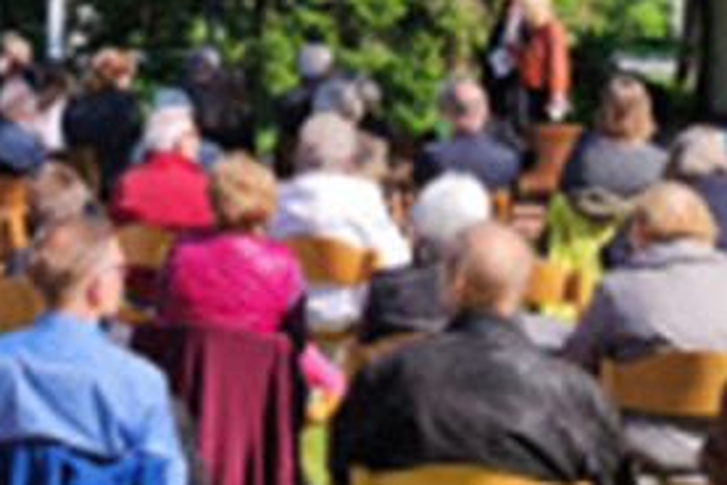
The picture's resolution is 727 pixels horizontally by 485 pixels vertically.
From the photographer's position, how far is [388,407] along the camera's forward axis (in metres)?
3.82

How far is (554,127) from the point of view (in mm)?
9211

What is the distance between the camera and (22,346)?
3.86 m

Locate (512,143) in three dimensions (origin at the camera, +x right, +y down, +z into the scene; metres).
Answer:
(0.84, -0.56, 8.96)

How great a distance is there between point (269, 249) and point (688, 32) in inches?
911

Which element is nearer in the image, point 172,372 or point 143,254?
point 172,372

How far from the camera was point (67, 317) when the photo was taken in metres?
3.90

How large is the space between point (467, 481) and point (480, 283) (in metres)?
0.52

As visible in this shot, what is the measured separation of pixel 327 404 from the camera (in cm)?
534

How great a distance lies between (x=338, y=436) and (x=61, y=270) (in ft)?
2.61

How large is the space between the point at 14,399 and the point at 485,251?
3.88 ft

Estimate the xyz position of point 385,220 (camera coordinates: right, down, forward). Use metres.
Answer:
(0.09, -0.09, 6.17)

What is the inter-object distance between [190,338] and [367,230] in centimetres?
164

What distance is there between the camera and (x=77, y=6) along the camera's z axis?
1796 centimetres

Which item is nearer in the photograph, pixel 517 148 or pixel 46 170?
pixel 46 170

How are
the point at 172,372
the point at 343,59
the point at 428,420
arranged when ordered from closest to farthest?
the point at 428,420, the point at 172,372, the point at 343,59

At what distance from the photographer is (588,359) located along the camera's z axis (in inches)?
187

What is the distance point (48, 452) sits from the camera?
12.4ft

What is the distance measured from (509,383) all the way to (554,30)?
7.55 metres

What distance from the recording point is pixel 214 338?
14.9 feet

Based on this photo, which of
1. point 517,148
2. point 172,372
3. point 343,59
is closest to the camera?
point 172,372

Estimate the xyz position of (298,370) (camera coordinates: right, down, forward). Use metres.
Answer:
(-0.20, 0.39, 4.83)

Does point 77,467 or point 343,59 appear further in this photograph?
point 343,59
